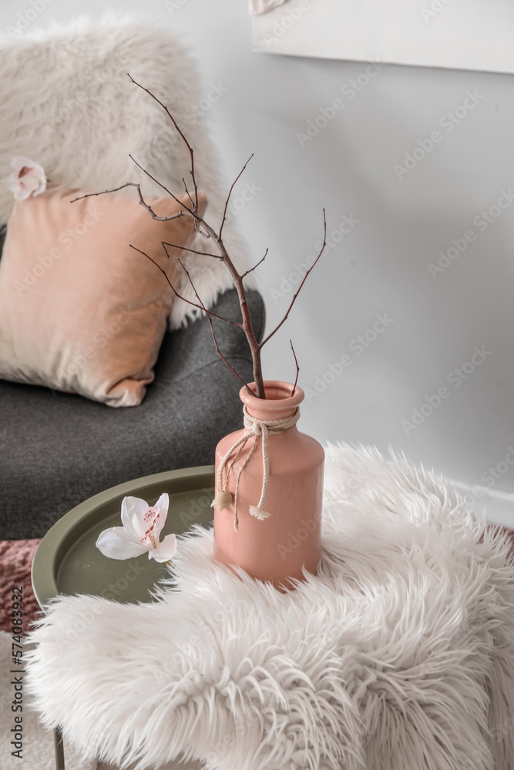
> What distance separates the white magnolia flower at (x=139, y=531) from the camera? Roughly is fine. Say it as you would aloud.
one hundred twenty-five centimetres
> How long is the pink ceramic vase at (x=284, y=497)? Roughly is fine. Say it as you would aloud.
twenty-two centimetres
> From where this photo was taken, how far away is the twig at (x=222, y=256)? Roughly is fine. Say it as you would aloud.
one hundred fifteen centimetres
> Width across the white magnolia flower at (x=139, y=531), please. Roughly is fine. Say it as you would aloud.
nine centimetres
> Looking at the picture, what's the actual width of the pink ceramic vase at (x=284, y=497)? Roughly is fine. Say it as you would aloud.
eleven centimetres
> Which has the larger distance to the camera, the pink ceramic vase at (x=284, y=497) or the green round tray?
the green round tray
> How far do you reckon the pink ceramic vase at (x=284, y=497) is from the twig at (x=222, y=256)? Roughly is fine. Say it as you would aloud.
twenty-seven centimetres
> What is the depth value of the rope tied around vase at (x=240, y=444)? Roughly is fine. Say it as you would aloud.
one hundred seventeen centimetres
